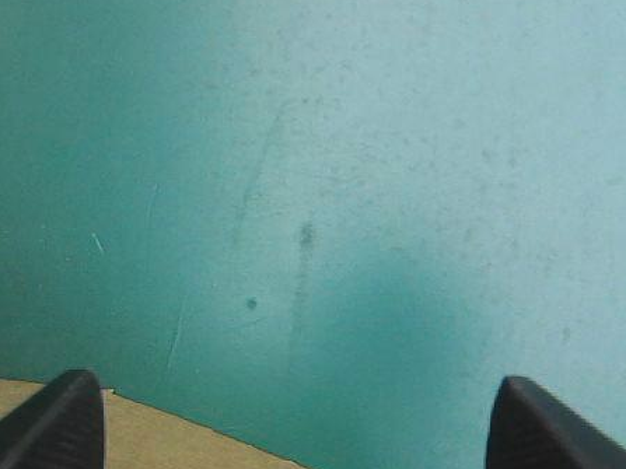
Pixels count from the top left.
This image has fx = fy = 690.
Seen from the camera, the surface at <387, 161> lies at a depth of 12 inches.
The depth at the surface at <294, 52> is 12 inches.
The surface at <90, 305> appears at a camera distance of 12 inches.
The camera is separated from the surface at <325, 56> by 12 inches.
In camera coordinates, the surface at <20, 45> has a depth of 13 inches.
